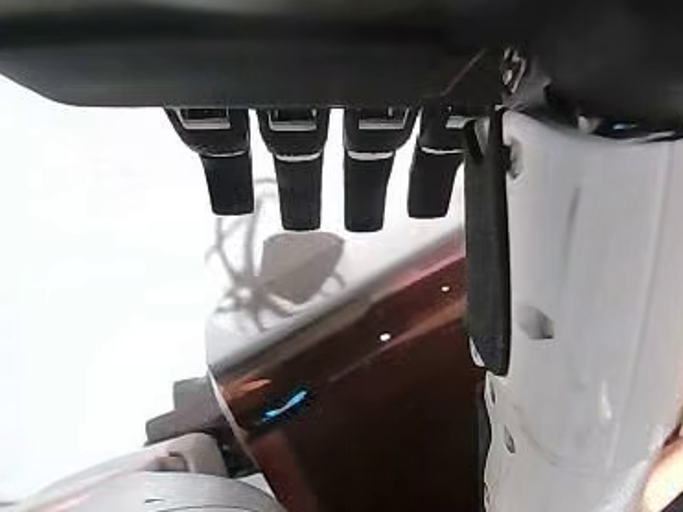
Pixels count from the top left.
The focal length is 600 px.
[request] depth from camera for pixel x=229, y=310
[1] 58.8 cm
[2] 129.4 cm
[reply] [1]
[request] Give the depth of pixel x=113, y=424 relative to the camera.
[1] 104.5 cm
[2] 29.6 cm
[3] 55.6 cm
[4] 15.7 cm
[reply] [3]
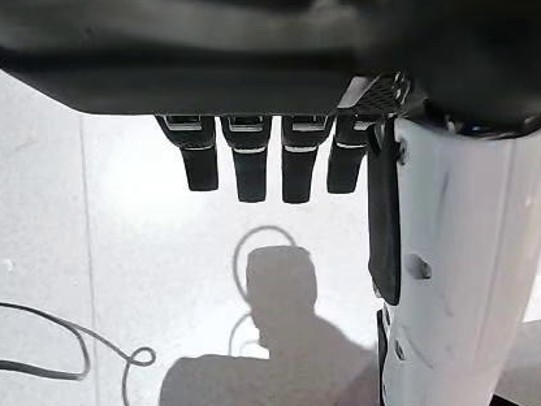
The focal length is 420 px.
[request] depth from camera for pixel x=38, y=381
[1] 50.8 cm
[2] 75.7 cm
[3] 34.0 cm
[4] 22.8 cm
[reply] [1]
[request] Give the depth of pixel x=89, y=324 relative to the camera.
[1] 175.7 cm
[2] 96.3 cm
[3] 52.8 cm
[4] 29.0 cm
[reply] [3]
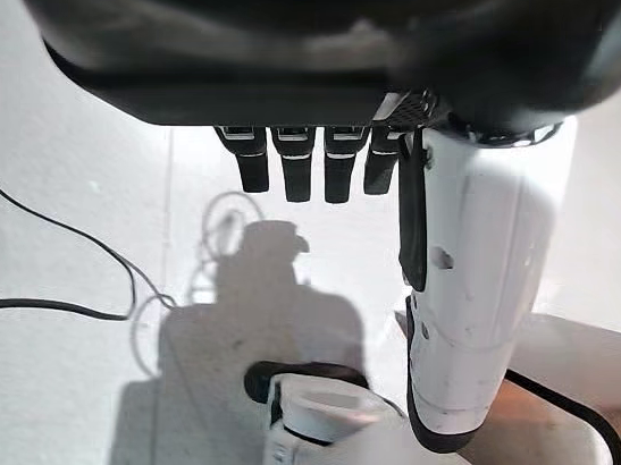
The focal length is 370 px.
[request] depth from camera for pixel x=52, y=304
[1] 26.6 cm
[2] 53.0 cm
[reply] [2]
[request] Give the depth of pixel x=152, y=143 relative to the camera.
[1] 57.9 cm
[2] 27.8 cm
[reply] [1]
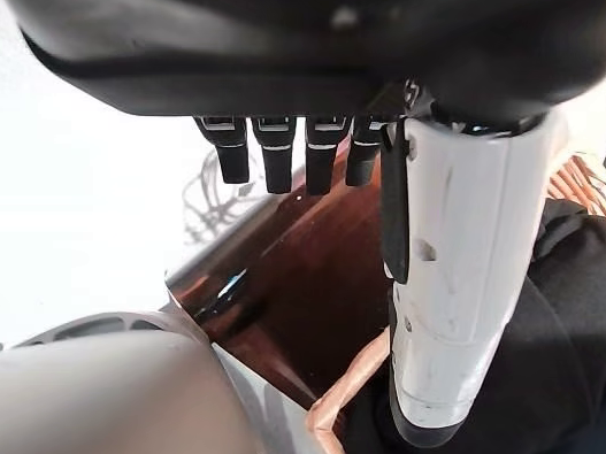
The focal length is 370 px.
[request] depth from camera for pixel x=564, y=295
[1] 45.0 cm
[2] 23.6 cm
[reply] [2]
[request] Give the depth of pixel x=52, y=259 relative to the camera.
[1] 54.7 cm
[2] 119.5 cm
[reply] [1]
